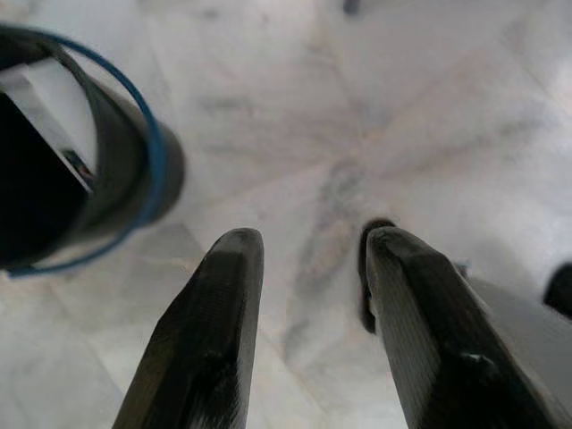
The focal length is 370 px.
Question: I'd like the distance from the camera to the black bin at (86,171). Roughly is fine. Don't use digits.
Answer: Five hundred ninety-seven millimetres.

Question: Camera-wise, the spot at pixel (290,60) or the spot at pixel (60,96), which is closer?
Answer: The spot at pixel (60,96).

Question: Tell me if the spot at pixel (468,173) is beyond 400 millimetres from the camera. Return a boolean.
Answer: True

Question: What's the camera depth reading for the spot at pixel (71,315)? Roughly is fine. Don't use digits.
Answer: Seven hundred seventy-two millimetres.

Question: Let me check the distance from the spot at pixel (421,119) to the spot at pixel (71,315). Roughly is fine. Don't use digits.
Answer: Seven hundred ninety-five millimetres.

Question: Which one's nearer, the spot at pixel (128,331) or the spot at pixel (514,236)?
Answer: The spot at pixel (514,236).

